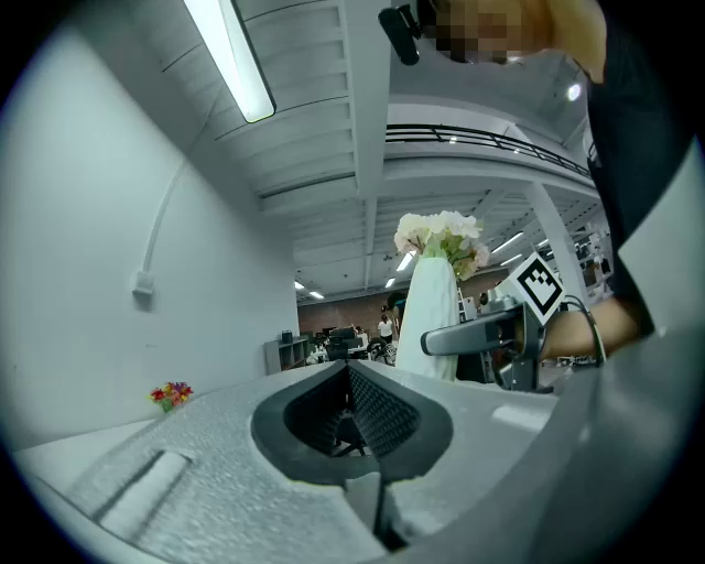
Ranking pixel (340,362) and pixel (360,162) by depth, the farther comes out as pixel (360,162).
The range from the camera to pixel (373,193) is 1.71 m.
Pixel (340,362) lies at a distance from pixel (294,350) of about 1.90 m.
